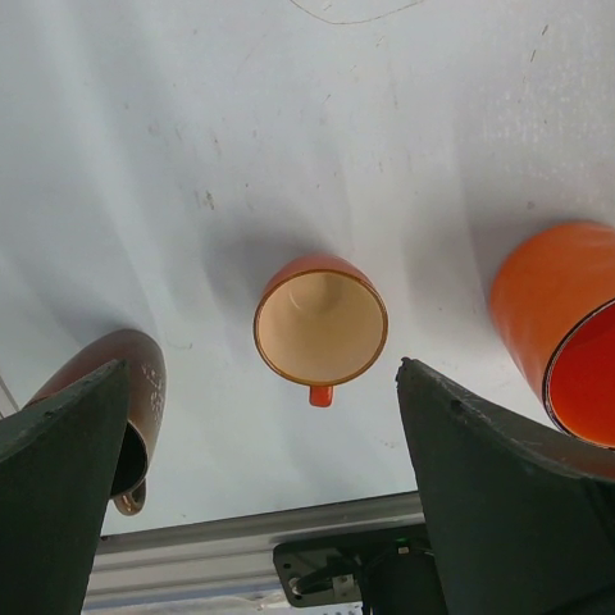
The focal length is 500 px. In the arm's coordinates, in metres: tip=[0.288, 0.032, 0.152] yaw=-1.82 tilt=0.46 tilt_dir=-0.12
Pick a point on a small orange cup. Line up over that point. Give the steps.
Small orange cup: pixel (582, 297)
Going straight down, the gripper lands at: (281, 237)
Gap right in the picture ≈ 0.128 m
Gap up in the picture ≈ -0.005 m
Picture right, in the arm's axes = (cos(yaw), sin(yaw)) = (cos(-1.82), sin(-1.82)) = (-0.247, -0.969)
Picture up, in the arm's axes = (-sin(yaw), cos(yaw)) = (0.969, -0.247)
Move = gap right · picture right + gap up · picture up = 0.128 · (-0.247, -0.969) + (-0.005) · (0.969, -0.247) = (-0.036, -0.123) m
New position = tip + move = (0.288, 0.032) + (-0.036, -0.123) = (0.252, -0.091) m
Distance to move = √((-0.036)² + (-0.123)²) = 0.128 m
Lined up before the move (within 0.02 m)? 0.128 ≥ 0.02, so no
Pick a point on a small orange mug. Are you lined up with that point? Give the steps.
Small orange mug: pixel (320, 319)
Going straight down, the gripper lands at: (281, 237)
Gap right in the picture ≈ 0.023 m
Gap up in the picture ≈ -0.046 m
Picture right, in the arm's axes = (cos(yaw), sin(yaw)) = (cos(-1.82), sin(-1.82)) = (-0.247, -0.969)
Picture up, in the arm's axes = (-sin(yaw), cos(yaw)) = (0.969, -0.247)
Move = gap right · picture right + gap up · picture up = 0.023 · (-0.247, -0.969) + (-0.046) · (0.969, -0.247) = (-0.050, -0.011) m
New position = tip + move = (0.288, 0.032) + (-0.050, -0.011) = (0.238, 0.021) m
Distance to move = √((-0.050)² + (-0.011)²) = 0.051 m
Lined up (within 0.02 m)? 0.051 ≥ 0.02, so no
